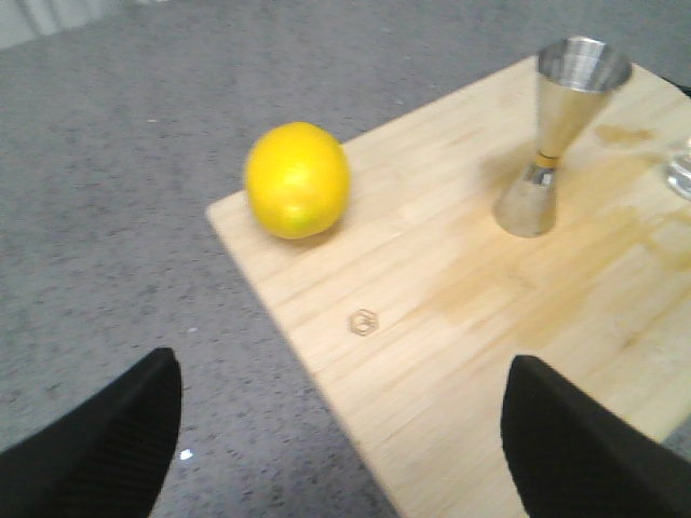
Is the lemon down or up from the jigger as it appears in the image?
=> Down.
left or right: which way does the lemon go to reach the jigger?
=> Right.
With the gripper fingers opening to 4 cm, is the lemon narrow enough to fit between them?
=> No.
